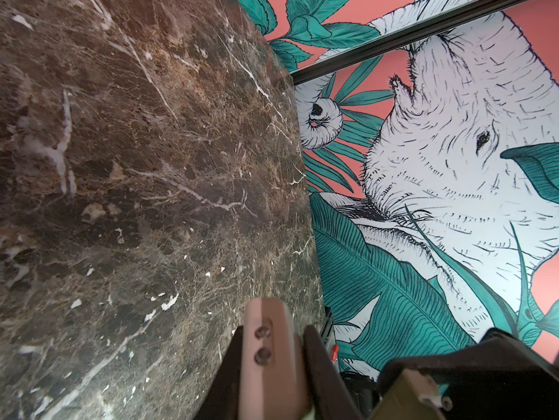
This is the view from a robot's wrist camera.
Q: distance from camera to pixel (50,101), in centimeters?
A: roughly 15.8 centimeters
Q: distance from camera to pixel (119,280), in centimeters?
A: roughly 18.8 centimeters
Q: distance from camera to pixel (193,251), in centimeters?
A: roughly 26.5 centimeters
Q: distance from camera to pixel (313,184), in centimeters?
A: roughly 80.4 centimeters
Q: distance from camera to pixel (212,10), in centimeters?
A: roughly 36.1 centimeters
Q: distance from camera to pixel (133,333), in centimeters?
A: roughly 19.4 centimeters
